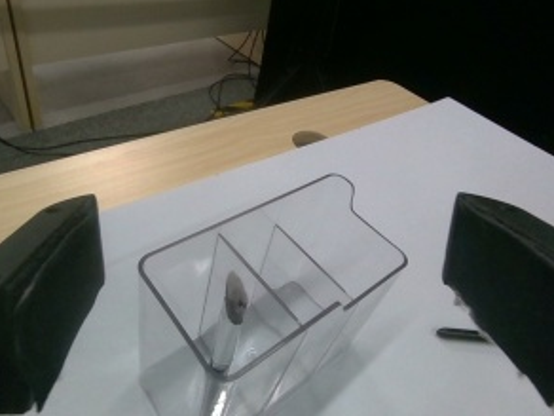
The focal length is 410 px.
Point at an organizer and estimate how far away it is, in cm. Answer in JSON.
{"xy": [313, 264], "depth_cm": 20.8}
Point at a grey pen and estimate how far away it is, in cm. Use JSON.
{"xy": [236, 299], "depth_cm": 10.9}
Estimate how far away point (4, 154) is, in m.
1.378
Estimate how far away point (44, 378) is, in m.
0.071
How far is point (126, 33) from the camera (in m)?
1.441
